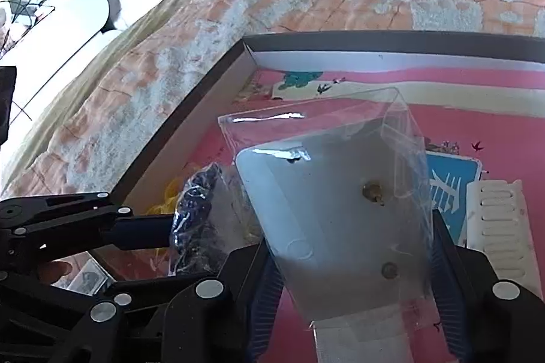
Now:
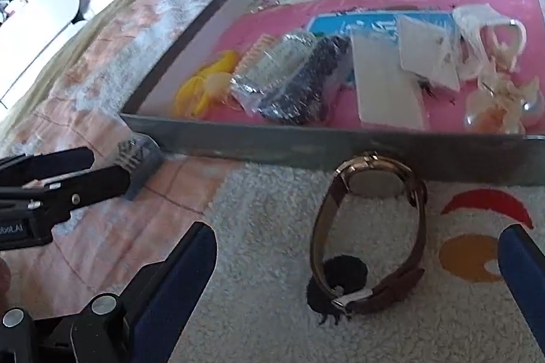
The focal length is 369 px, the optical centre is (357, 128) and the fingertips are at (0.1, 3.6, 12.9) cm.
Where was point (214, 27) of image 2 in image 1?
[200, 116]
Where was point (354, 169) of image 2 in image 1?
out of view
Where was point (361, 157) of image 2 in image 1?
out of view
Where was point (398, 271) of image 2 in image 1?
out of view
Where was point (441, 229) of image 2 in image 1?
out of view
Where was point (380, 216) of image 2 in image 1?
out of view
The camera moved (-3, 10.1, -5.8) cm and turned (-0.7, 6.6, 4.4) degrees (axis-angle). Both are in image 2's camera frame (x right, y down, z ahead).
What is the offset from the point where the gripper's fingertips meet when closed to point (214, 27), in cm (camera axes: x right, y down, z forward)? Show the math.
Same point in image 1: (200, 116)
Lens distortion: too large to triangulate
Depth ~ 32.1 cm
Right of the camera ~ -13.5 cm
Down from the camera ~ -9.6 cm
From the fingertips = (right, down, depth) - fingertips = (-13.5, -9.6, 32.1) - (0.1, 3.6, 12.9) = (-13.6, -13.2, 19.2) cm
Between the fingers? no
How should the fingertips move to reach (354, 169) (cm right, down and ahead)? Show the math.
Same point in image 1: out of view, so can't triangulate
Depth ~ 17.5 cm
Right of the camera = (x - centre x) * depth / focal length = (354 - 357) * 17.5 / 369 = -0.1 cm
Down from the camera = (y - centre y) * depth / focal length = (169 - 128) * 17.5 / 369 = 1.9 cm
From the fingertips = (right, down, depth) - fingertips = (-0.1, 1.9, 17.5) - (0.1, 3.6, 12.9) = (-0.2, -1.7, 4.6) cm
Between the fingers? no
